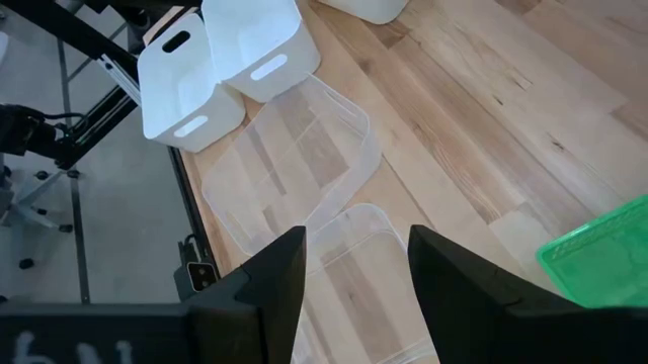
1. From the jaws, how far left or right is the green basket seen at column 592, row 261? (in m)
0.22m to the right, roughly.
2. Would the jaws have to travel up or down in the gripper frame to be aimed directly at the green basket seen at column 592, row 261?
Move the gripper down.
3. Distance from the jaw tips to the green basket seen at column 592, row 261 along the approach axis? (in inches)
Roughly 6in.
